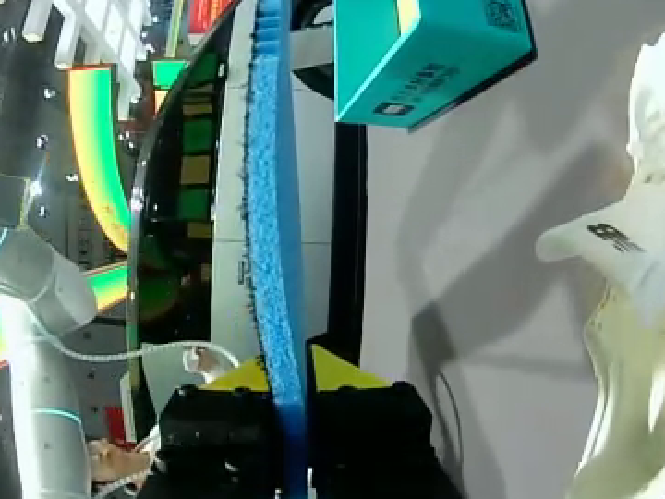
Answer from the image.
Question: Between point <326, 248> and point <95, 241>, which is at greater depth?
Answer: point <95, 241>

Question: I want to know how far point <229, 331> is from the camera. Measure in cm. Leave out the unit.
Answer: 248

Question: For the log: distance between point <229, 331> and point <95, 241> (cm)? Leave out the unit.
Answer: 479

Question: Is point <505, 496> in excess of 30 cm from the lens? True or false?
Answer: True.

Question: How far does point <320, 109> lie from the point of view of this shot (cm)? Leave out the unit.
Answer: 257

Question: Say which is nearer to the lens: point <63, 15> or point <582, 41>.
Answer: point <582, 41>

